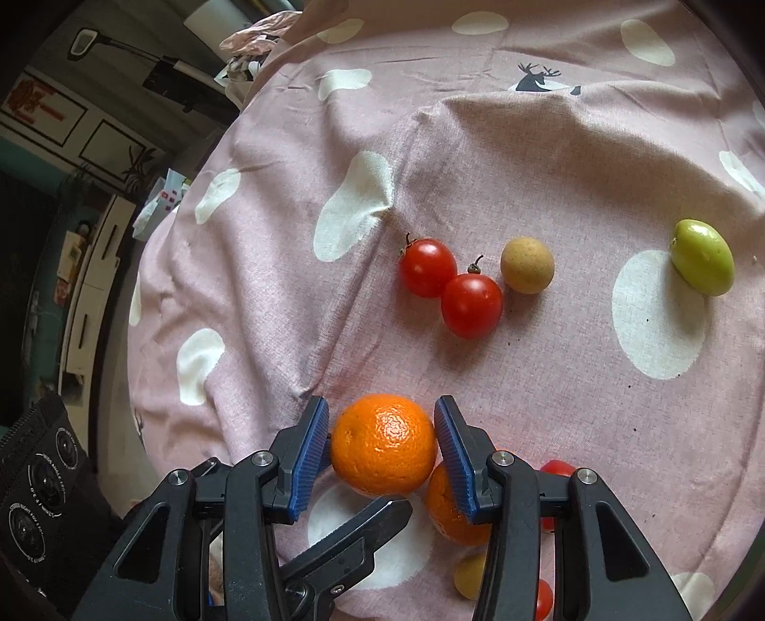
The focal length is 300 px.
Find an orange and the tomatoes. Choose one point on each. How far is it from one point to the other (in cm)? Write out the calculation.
Orange: at (384, 444), depth ≈ 10.3 cm
Tomatoes: at (471, 305), depth ≈ 11.9 cm
Gap across the image ≈ 6.4 cm
Depth gap = 11.9 − 10.3 = 1.6 cm
Distance = √(gap across the image² + depth gap²) = √(6.4² + 1.6²) = 6.6 cm
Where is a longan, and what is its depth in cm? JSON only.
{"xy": [526, 264], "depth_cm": 11.6}
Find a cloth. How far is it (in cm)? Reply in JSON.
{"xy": [526, 157], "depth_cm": 13.1}
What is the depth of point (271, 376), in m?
0.137
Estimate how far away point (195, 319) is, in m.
0.217
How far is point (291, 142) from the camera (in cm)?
22.4
